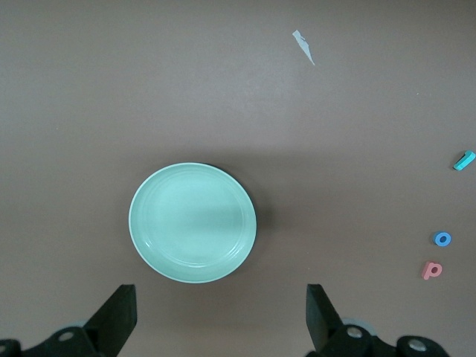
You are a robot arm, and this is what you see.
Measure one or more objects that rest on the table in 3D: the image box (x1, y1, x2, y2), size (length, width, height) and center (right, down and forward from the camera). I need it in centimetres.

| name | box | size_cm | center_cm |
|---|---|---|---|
| turquoise plate | [129, 163, 257, 283] | [19.2, 19.1, 2.4] | [-7.1, 7.2, 46.1] |

